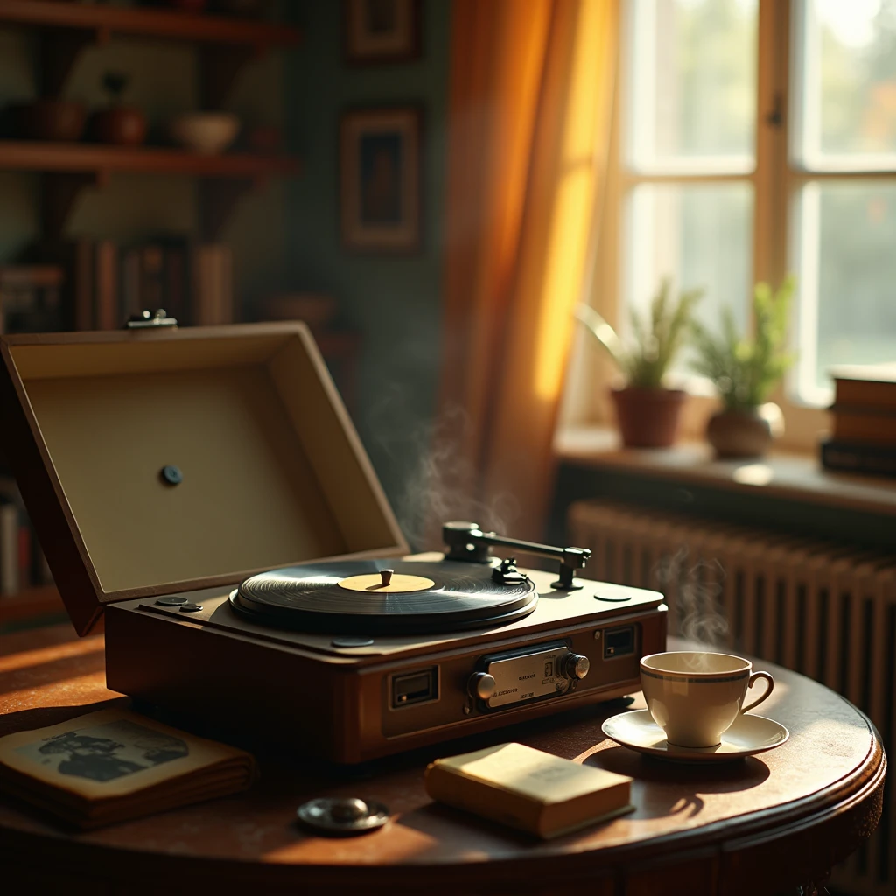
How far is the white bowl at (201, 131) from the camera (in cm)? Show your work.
Edges: (171, 131), (239, 131)
True size ≈ 15.8 cm
Apparent size = 239 - 171 = 68 px
Focal length ≈ 1280 px
Depth = focal length × true size / apparent size = 1280 × 15.8 / 68 = 297.4 cm
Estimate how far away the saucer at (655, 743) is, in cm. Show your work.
Edges: (601, 728), (787, 739)
True size ≈ 17.8 cm
Apparent size = √((787 - 601)² + (739 - 728)²) = 186 px
Depth = focal length × true size / apparent size = 1280 × 17.8 / 186 = 122.5 cm
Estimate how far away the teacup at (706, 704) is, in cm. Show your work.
Edges: (641, 688), (773, 688)
True size ≈ 12.1 cm
Apparent size = 773 - 641 = 132 px
Depth = focal length × true size / apparent size = 1280 × 12.1 / 132 = 117.3 cm
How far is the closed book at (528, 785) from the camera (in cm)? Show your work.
Edges: (434, 760), (617, 815)
True size ≈ 15.7 cm
Apparent size = √((617 - 434)² + (815 - 760)²) = 191 px
Depth = focal length × true size / apparent size = 1280 × 15.7 / 191 = 105.2 cm
